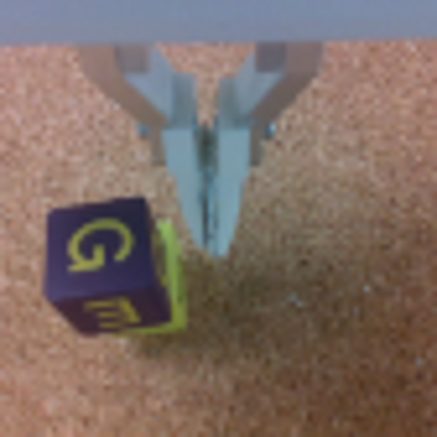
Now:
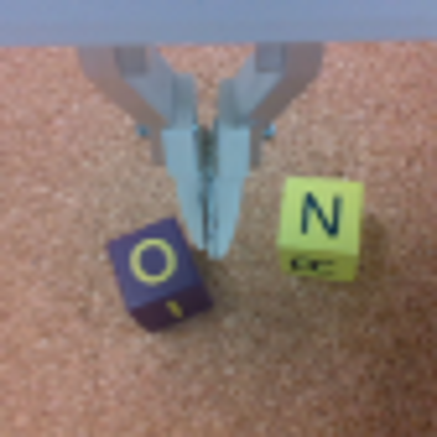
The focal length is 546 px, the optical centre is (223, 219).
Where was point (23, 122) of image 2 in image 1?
out of view
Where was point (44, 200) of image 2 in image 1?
out of view
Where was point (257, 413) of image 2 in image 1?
out of view
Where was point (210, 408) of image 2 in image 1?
out of view
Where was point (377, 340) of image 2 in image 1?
[217, 389]
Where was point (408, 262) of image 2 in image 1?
[239, 297]
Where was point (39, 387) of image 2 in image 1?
out of view
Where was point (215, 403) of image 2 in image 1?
out of view
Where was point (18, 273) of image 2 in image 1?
out of view
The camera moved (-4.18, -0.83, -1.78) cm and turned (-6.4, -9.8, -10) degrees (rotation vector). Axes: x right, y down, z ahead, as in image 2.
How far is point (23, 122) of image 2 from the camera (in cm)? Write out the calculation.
In image 1: out of view, so can't triangulate
Estimated depth ≈ 32.4 cm
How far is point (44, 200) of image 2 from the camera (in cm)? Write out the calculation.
In image 1: out of view, so can't triangulate
Estimated depth ≈ 29.8 cm
